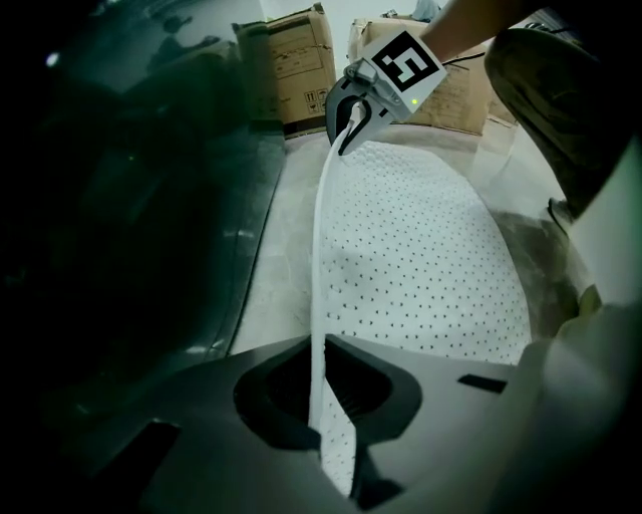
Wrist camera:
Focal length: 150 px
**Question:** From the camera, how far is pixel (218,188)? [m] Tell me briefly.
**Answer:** The estimated depth of pixel (218,188) from the camera is 0.15 m.

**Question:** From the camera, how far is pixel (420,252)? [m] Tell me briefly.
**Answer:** The estimated depth of pixel (420,252) from the camera is 0.19 m.

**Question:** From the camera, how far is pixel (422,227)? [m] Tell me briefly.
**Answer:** The estimated depth of pixel (422,227) from the camera is 0.21 m.

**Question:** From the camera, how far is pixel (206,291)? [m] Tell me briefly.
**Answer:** The estimated depth of pixel (206,291) from the camera is 0.13 m.

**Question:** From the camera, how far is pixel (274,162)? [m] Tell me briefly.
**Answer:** The estimated depth of pixel (274,162) from the camera is 0.34 m.

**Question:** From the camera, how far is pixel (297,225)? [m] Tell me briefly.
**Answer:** The estimated depth of pixel (297,225) from the camera is 0.27 m.

